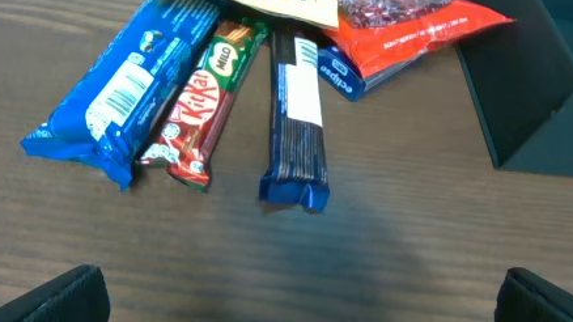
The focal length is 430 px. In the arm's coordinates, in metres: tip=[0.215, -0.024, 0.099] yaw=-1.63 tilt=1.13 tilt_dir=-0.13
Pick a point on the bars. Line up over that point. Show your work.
Bars: pixel (298, 118)
Where the gripper would land: below the picture
Gap right in the picture ≈ 0.013 m
Gap up in the picture ≈ 0.128 m
Picture right, in the arm's axes = (cos(yaw), sin(yaw)) = (cos(-1.63), sin(-1.63)) = (-0.059, -0.998)
Picture up, in the arm's axes = (-sin(yaw), cos(yaw)) = (0.998, -0.059)
Move = gap right × picture right + gap up × picture up = 0.013 × (-0.059, -0.998) + 0.128 × (0.998, -0.059) = (0.127, -0.021) m
Goal = tip + move = (0.215, -0.024) + (0.127, -0.021) = (0.342, -0.045) m
Length of the move = √(0.127² + (-0.021)²) = 0.129 m
Already lined up (within 0.02 m)? 0.129 ≥ 0.02, so no
